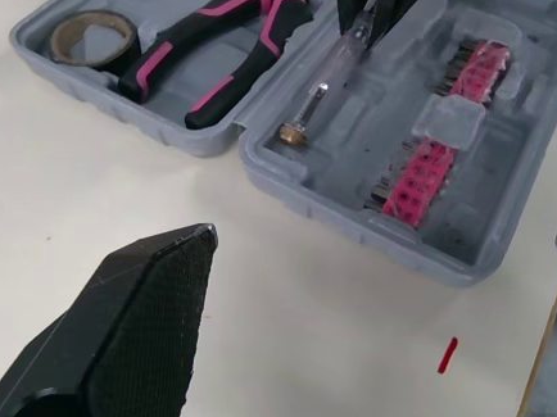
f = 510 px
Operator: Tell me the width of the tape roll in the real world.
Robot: roughly 4.2 cm
